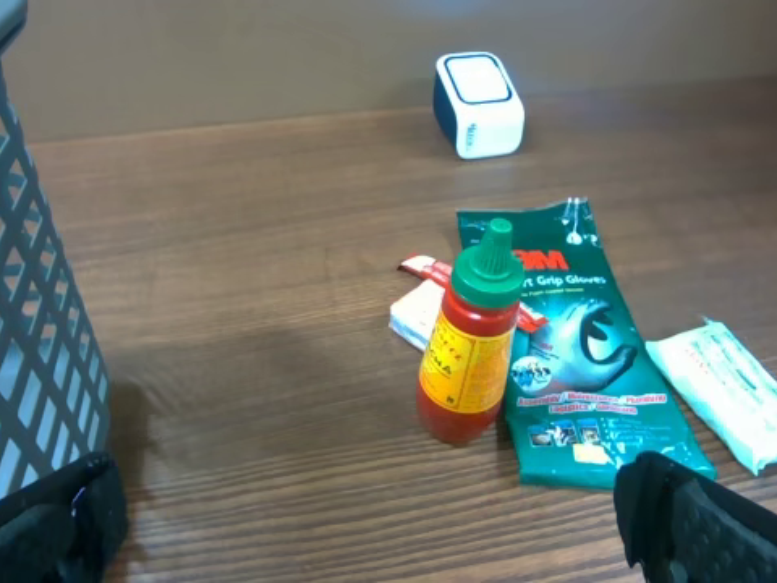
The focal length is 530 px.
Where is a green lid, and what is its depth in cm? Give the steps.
Pixel: (486, 269)
Edge pixels: (471, 247), (521, 294)
Span in pixels = √((521 − 471)² + (294 − 247)²) = 69 px
Physical span ≈ 3.7 cm
Depth = focal length × physical span ÷ span in pixels = 530 × 3.7 ÷ 69 = 28.4 cm
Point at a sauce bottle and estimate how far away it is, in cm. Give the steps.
Pixel: (465, 365)
Edge pixels: (437, 321), (511, 339)
Span in pixels = √((511 − 437)² + (339 − 321)²) = 76 px
Physical span ≈ 4.5 cm
Depth = focal length × physical span ÷ span in pixels = 530 × 4.5 ÷ 76 = 31.4 cm
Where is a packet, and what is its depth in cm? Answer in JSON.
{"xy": [771, 431], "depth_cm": 36.6}
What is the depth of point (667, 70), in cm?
82.0
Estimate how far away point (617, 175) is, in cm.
64.4
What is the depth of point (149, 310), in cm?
47.1
